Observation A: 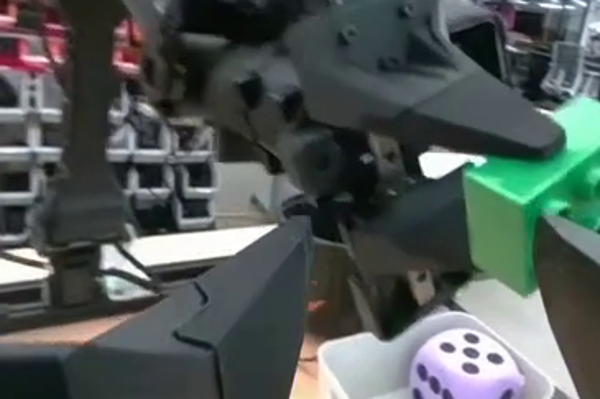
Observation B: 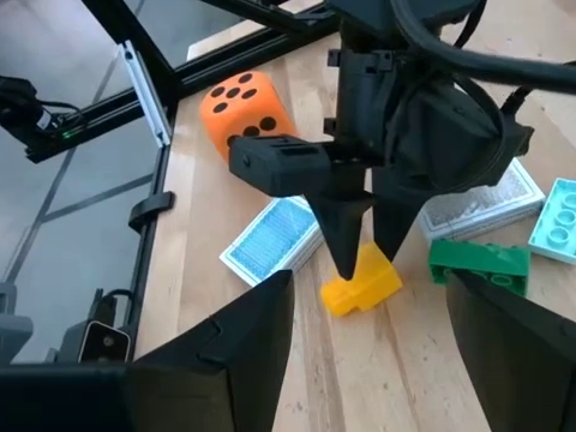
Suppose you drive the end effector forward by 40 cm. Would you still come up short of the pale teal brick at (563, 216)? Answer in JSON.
{"estimate": false}
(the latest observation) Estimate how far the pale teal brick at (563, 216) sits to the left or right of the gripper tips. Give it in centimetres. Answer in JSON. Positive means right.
{"right_cm": 15.6}
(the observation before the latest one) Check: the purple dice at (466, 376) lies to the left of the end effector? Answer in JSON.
{"estimate": false}
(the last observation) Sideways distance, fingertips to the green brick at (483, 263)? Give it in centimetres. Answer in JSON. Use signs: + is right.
{"right_cm": 8.8}
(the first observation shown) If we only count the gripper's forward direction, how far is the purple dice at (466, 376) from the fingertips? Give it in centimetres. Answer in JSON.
{"estimate_cm": 28.0}
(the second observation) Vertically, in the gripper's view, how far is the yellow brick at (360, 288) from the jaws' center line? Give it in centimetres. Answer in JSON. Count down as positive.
{"down_cm": 9.0}
